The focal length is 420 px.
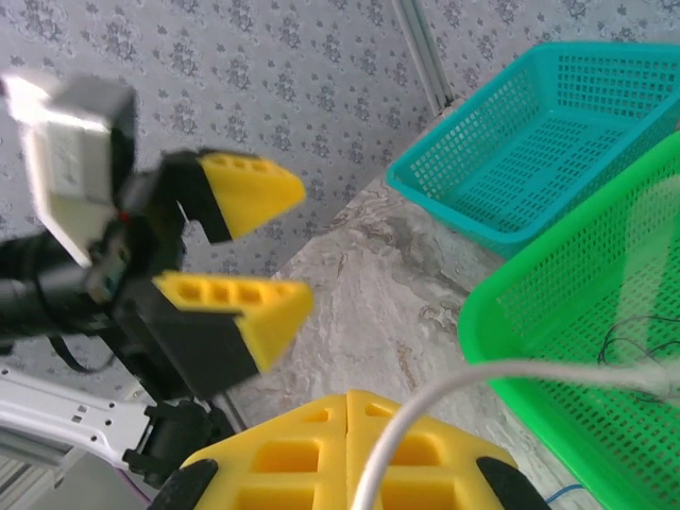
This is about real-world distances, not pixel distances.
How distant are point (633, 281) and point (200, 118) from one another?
63.6cm

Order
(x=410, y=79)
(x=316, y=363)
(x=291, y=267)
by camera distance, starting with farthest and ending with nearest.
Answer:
(x=410, y=79)
(x=291, y=267)
(x=316, y=363)

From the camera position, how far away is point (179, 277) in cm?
16.8

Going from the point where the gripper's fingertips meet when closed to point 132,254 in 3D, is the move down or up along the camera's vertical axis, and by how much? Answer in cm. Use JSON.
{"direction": "up", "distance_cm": 3.6}

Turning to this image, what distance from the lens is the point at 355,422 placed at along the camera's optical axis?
7.6cm

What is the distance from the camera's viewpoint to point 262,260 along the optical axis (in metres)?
0.825

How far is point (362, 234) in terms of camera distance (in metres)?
0.725

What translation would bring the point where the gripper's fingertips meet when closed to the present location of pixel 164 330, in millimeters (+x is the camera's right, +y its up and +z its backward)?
(-67, 7, -61)

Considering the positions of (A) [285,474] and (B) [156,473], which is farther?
(B) [156,473]

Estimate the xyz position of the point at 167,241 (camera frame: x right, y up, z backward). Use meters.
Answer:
(-0.095, 0.008, -0.226)

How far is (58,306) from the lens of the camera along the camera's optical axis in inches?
7.79

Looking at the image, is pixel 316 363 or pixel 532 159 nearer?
pixel 316 363

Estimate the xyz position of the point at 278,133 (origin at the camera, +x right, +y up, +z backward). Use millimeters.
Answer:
(-113, 220, -747)

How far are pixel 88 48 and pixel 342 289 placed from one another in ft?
1.607

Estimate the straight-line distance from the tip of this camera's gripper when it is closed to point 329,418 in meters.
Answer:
0.016

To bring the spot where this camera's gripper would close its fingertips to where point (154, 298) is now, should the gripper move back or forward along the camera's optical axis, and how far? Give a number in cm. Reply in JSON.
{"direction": "forward", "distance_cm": 6.7}

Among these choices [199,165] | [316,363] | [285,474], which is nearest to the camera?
[285,474]

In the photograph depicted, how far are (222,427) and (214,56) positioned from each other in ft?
1.785

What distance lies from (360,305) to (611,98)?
473mm

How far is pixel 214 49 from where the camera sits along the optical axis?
63.8cm

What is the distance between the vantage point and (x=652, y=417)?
36.5 centimetres

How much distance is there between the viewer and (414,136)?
0.929m

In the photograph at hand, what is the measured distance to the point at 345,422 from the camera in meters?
0.076

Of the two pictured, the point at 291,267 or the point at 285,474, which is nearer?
the point at 285,474

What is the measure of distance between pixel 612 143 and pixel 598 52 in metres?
0.129

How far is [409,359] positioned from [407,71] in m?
0.610

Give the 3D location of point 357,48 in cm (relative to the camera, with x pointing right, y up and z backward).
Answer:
(3.0, 38.8, -77.3)
